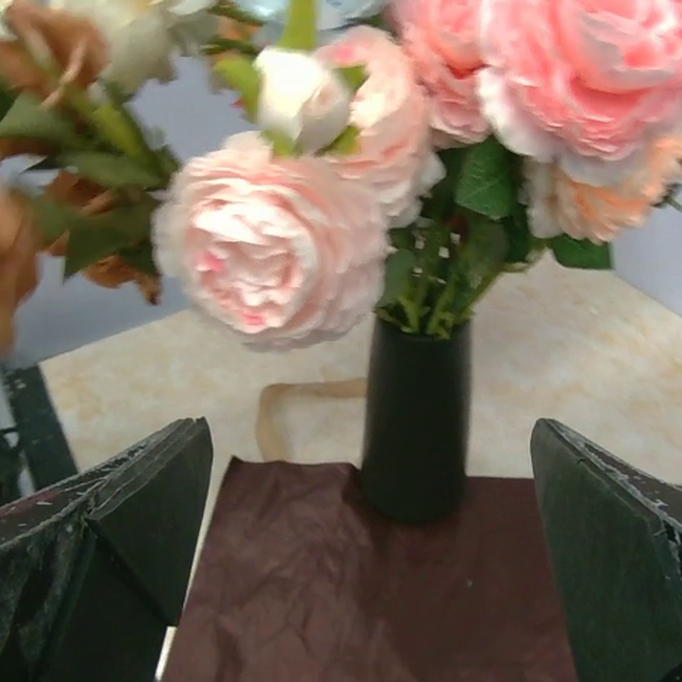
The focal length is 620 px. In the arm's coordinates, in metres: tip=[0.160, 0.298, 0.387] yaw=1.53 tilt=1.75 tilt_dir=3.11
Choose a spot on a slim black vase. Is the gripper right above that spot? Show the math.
Slim black vase: pixel (415, 421)
Going straight down, the gripper lands: below the picture
Gap right in the picture: about 0.038 m
Gap up in the picture: about 0.229 m
Picture right, in the arm's axes = (cos(yaw), sin(yaw)) = (cos(1.53), sin(1.53)) = (0.041, 0.999)
Picture up, in the arm's axes = (-sin(yaw), cos(yaw)) = (-0.999, 0.041)
Move = gap right * picture right + gap up * picture up = 0.038 * (0.041, 0.999) + 0.229 * (-0.999, 0.041) = (-0.227, 0.047) m
New position = tip + move = (0.160, 0.298) + (-0.227, 0.047) = (-0.067, 0.345) m
Distance to move = sqrt((-0.227)^2 + 0.047^2) = 0.232 m
Lined up (within 0.02 m)? 0.232 >= 0.02, so no
